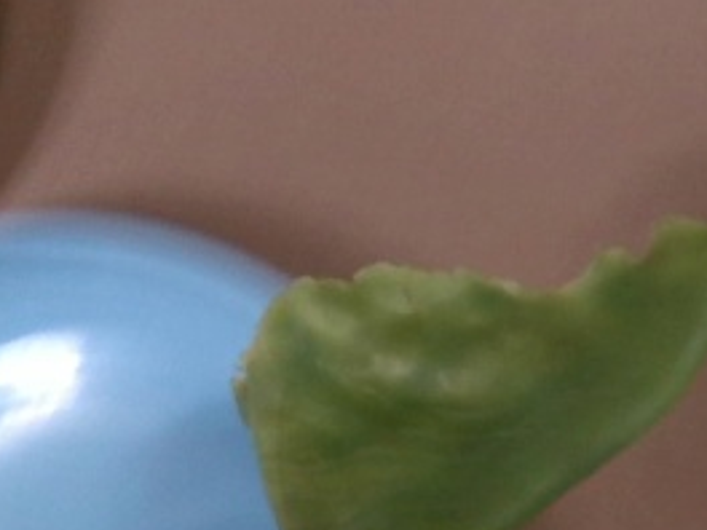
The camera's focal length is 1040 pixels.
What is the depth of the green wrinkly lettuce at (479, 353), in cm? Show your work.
Real size ≈ 3.4 cm
Edge pixels: (417, 271), (579, 484)
Size in pixels = sqrt((579 - 417)^2 + (484 - 271)^2) = 268 px
Depth = focal length * real size / size in pixels = 1040 * 3.4 / 268 = 13.2 cm
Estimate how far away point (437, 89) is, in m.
0.24
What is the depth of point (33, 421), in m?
0.24
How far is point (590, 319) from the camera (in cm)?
13.2
